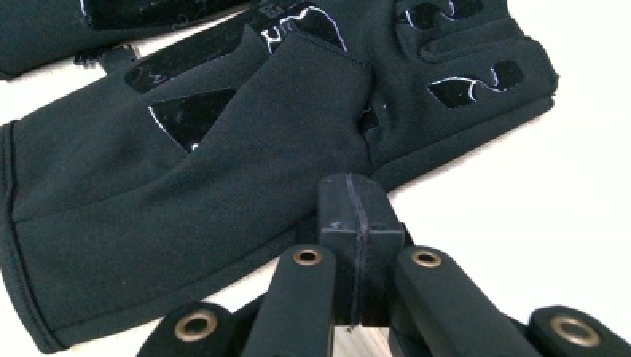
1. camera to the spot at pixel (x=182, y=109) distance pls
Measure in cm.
11.2 cm
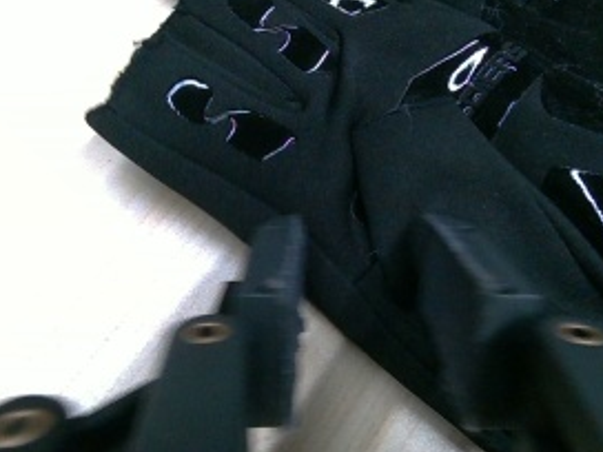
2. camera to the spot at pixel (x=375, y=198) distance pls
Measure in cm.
9.8 cm
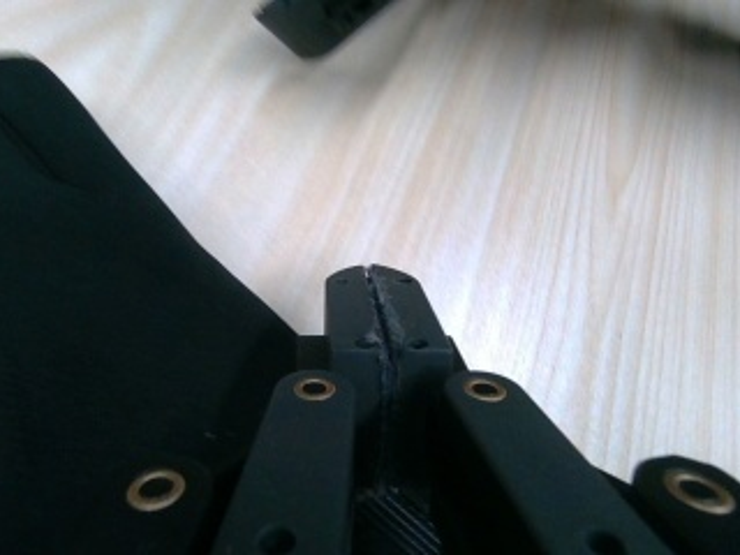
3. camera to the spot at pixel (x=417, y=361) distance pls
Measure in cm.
7.9 cm
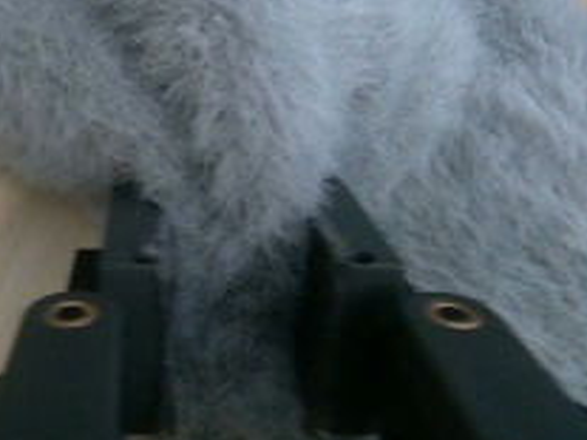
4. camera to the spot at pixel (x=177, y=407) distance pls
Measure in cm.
8.6 cm
